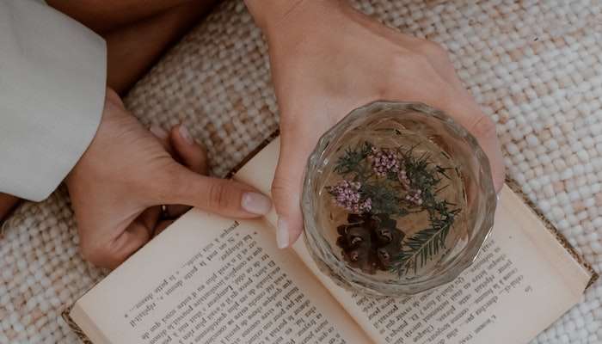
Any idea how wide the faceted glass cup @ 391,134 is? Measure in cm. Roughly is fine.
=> approximately 8 cm
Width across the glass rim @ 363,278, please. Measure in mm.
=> approximately 83 mm
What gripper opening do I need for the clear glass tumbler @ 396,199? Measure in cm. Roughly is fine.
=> approximately 8 cm
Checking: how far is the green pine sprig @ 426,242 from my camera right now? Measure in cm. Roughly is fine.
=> approximately 46 cm
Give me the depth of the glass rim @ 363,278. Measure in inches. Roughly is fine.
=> approximately 18 in
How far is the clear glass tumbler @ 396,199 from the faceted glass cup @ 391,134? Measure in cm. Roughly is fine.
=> approximately 3 cm
